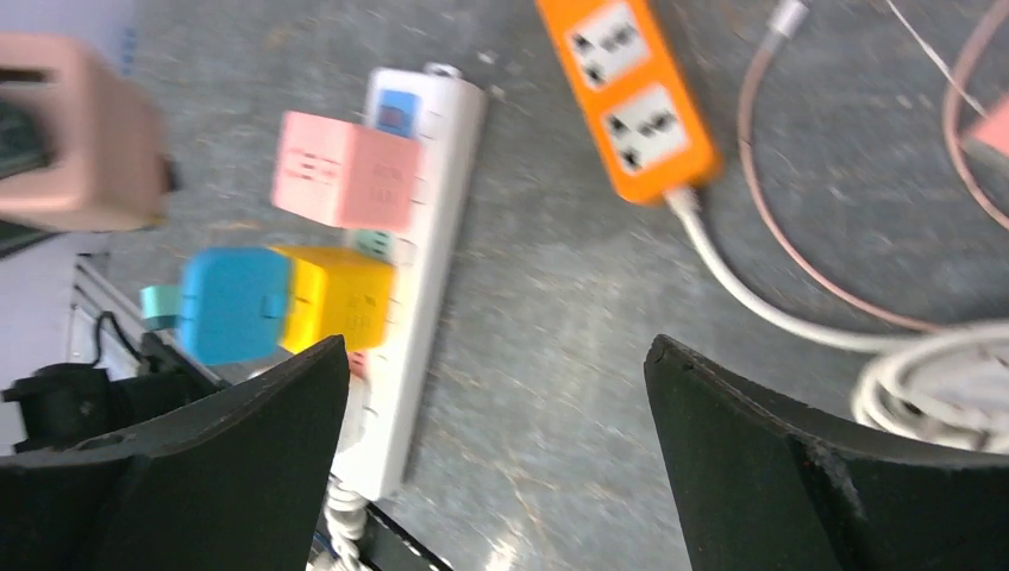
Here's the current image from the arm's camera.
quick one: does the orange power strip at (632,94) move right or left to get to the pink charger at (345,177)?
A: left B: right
A
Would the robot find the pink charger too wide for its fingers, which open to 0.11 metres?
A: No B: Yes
A
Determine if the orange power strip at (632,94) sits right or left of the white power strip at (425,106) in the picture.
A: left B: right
B
